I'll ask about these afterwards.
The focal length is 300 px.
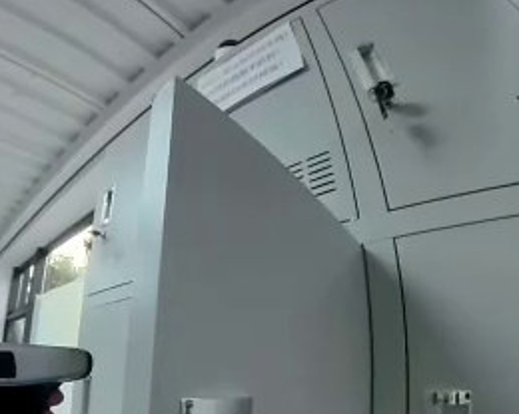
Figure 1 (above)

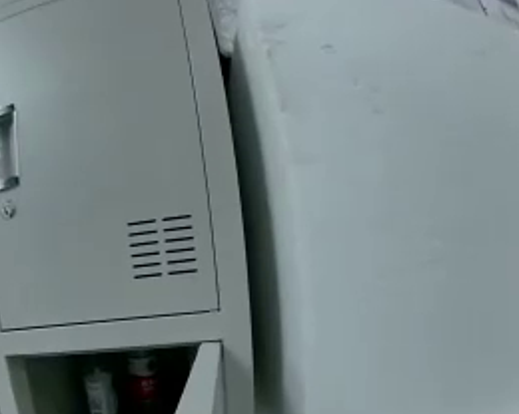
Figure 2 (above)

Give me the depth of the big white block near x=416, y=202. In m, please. 0.30 m.
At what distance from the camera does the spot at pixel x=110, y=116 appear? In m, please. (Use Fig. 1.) 1.81 m.
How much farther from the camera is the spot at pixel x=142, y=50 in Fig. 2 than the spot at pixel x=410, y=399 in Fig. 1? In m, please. 0.10 m.
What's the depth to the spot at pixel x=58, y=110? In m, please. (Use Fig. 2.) 0.31 m.
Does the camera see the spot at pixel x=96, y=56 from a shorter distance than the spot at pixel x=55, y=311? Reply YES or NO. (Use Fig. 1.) YES.
